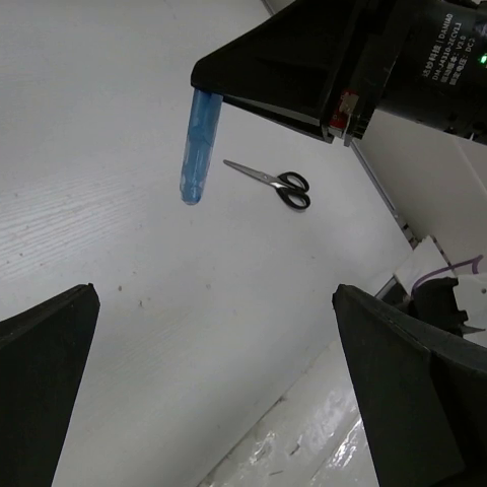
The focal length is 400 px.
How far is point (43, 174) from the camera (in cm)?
40.5
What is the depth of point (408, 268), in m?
0.737
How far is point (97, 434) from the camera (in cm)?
35.0
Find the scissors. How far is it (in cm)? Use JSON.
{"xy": [292, 192], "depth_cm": 61.8}
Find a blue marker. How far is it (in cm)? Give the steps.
Position in the image: (206, 103)
Edge pixels: (188, 203), (208, 92)
Apparent size = √((208 − 188)² + (203 − 92)²) = 113 px
True size ≈ 6.3 cm
Depth = focal length × true size ÷ apparent size = 400 × 6.3 ÷ 113 = 22.3 cm
